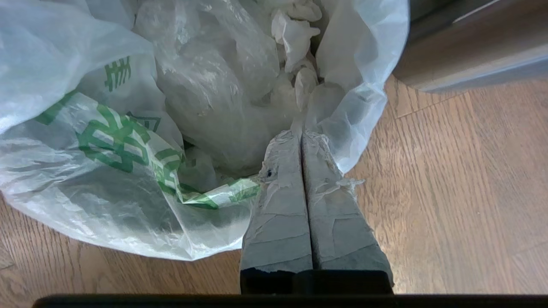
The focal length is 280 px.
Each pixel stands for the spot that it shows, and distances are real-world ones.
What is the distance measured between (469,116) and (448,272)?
0.933 ft

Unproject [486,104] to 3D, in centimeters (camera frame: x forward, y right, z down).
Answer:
(47.8, 37.0, -9.0)

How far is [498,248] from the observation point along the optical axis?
0.50 meters

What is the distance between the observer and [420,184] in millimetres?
483

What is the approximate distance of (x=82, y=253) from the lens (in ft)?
1.51

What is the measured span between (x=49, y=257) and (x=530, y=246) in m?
0.86

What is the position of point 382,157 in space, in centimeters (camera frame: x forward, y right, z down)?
(47.5, 18.5, 0.3)

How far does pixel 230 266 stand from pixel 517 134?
1.836ft

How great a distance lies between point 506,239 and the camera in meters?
0.50

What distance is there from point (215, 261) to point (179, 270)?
0.07 m

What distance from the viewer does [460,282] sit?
502 millimetres

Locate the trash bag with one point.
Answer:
[129,141]

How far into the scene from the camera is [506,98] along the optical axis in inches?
18.86

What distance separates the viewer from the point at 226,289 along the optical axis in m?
0.47

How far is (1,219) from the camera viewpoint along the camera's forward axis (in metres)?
0.45
